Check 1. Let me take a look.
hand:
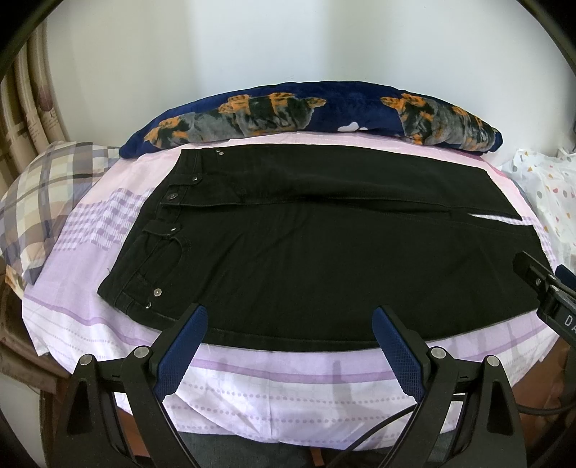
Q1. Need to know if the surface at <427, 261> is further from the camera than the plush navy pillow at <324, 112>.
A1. no

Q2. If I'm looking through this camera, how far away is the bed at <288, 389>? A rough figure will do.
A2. 15 centimetres

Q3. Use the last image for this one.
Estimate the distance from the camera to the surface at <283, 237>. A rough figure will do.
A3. 23 centimetres

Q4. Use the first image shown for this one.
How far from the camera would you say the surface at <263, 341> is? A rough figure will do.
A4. 17 centimetres

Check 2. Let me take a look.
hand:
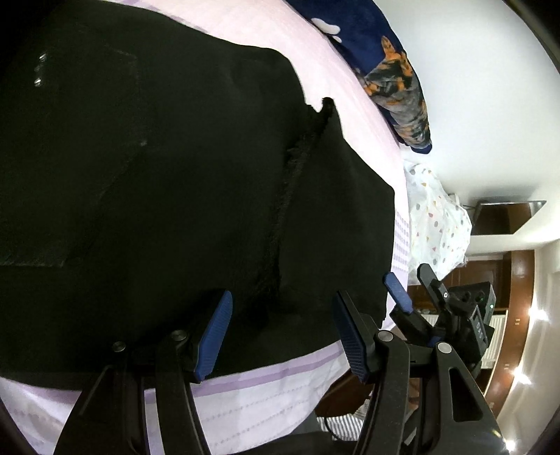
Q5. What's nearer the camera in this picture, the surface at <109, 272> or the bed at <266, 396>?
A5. the surface at <109, 272>

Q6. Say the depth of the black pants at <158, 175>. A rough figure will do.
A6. 9 centimetres

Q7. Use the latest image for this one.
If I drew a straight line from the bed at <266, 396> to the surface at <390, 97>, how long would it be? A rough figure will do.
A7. 57 centimetres

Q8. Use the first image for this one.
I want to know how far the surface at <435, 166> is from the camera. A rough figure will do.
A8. 35 centimetres

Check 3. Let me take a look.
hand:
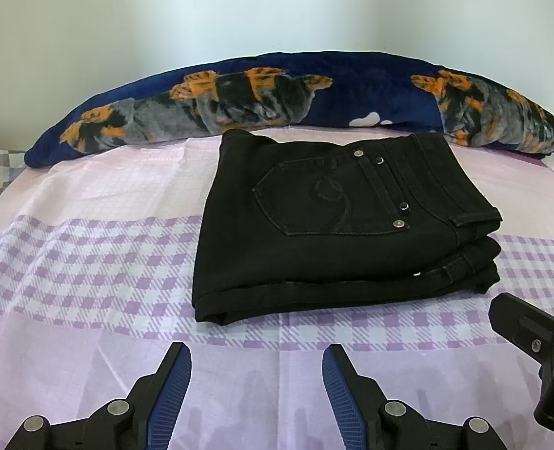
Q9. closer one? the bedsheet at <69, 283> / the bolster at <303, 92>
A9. the bedsheet

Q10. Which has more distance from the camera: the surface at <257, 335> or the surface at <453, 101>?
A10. the surface at <453, 101>

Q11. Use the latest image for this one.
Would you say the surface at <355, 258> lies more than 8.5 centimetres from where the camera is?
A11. yes

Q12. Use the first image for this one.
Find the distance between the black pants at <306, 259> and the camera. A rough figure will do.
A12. 22 centimetres

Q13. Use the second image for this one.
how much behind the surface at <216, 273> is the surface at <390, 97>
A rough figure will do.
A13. 26 centimetres

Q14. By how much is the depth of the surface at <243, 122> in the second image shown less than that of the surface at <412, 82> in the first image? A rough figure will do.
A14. 32 centimetres

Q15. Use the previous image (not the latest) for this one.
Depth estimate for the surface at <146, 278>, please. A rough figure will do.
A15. 8 centimetres

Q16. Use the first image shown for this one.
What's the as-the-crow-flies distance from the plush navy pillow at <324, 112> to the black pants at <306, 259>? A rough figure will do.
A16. 37 centimetres

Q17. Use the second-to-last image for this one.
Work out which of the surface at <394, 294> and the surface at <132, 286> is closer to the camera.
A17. the surface at <132, 286>

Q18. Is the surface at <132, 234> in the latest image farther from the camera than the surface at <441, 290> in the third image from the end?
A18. yes

